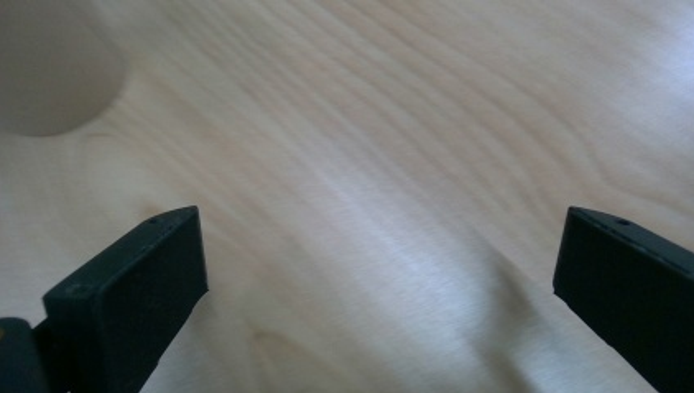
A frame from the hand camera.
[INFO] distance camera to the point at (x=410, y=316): 10.6 cm
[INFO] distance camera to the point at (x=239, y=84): 14.3 cm
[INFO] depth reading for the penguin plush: not in the image
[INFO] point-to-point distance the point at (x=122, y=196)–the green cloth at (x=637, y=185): no green cloth visible
